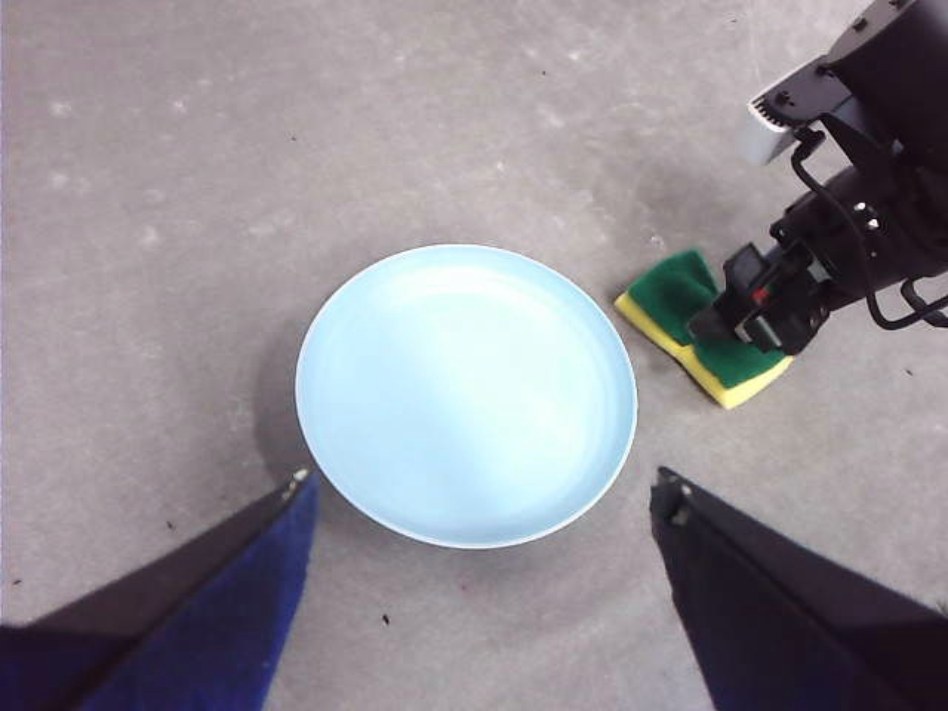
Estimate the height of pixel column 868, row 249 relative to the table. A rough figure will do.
Its height is 141 millimetres.
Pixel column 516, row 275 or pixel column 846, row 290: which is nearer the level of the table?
It's pixel column 516, row 275.
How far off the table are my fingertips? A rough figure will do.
The drop is 247 millimetres.
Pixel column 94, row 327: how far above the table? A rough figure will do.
Its height is 0 millimetres.
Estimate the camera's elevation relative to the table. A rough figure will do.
It's 374 millimetres up.
